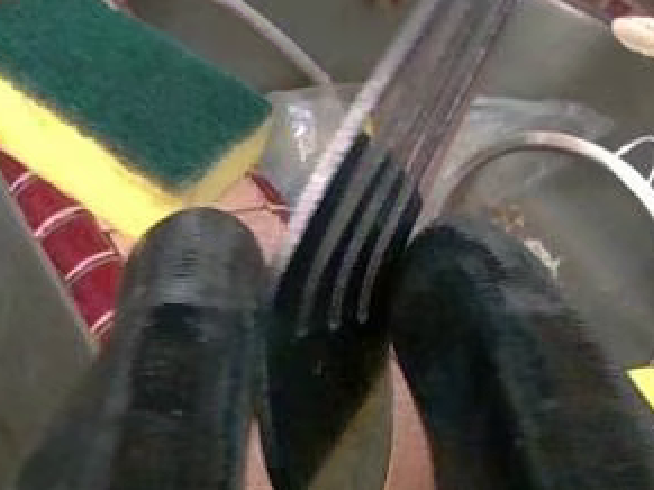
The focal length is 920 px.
Operator: Which is closest to the camera between the surface at (344, 205) and the surface at (511, 171)?
Robot: surface at (344, 205)
Operator: The surface at (174, 396) is how far from the camera in mm?
Robot: 68
Operator: The surface at (477, 297) is how far from the camera in mm?
Robot: 87
Operator: From this vantage point, how far off is the surface at (219, 376) in mm?
Robot: 71
Operator: How far is the surface at (475, 363) from me, looking through this camera in mm?
Robot: 82
